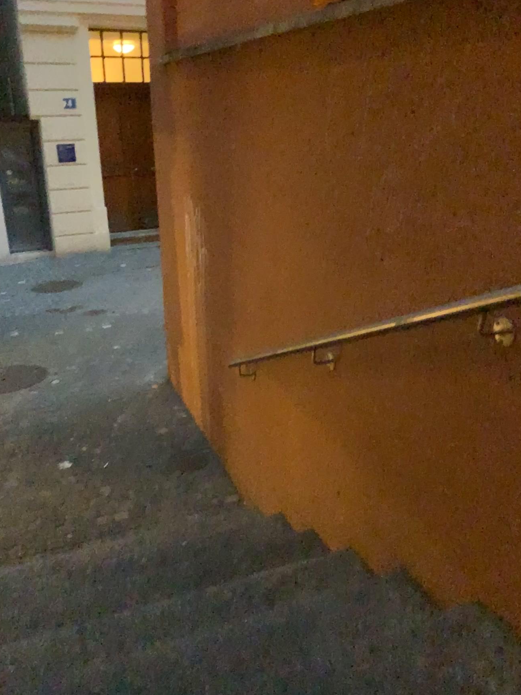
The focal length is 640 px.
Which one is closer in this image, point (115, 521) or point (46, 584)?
point (46, 584)

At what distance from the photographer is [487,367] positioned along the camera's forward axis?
158 centimetres

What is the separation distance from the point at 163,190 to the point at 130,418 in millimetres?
1701

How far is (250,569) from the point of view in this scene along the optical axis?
2536mm

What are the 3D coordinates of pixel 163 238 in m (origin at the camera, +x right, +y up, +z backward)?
(-0.71, 0.80, -4.65)

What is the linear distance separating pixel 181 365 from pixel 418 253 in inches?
129

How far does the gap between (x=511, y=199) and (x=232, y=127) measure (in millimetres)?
1946

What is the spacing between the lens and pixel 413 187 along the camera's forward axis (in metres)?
1.77

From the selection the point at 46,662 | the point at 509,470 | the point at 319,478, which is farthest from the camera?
the point at 319,478

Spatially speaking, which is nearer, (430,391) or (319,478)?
(430,391)

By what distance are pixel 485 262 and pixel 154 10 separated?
3.71 meters

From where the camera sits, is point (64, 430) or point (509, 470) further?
point (64, 430)

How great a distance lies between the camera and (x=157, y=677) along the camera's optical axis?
1656 mm

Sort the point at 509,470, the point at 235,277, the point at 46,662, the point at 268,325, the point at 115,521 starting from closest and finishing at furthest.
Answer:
the point at 509,470
the point at 46,662
the point at 268,325
the point at 235,277
the point at 115,521

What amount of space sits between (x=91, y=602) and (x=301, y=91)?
2062 millimetres

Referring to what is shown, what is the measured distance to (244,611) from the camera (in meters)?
2.04

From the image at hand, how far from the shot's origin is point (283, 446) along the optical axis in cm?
299

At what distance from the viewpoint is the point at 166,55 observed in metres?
4.13

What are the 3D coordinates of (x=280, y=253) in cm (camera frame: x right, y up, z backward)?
(9, 40, -274)

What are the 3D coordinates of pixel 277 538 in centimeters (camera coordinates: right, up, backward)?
(8, -86, -290)

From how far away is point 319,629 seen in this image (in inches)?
73.7

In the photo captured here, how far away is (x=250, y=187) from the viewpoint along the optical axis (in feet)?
9.72

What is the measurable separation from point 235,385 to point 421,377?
71.1 inches
